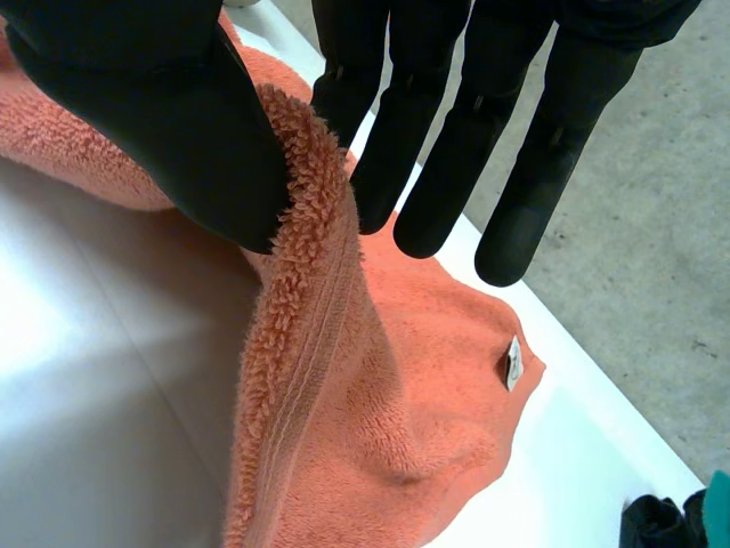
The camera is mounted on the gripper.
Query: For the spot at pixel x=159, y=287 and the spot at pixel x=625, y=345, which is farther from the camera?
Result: the spot at pixel x=625, y=345
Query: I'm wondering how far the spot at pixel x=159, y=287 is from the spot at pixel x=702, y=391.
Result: 60.8 centimetres
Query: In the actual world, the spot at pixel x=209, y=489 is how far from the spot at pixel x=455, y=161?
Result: 14.3 centimetres
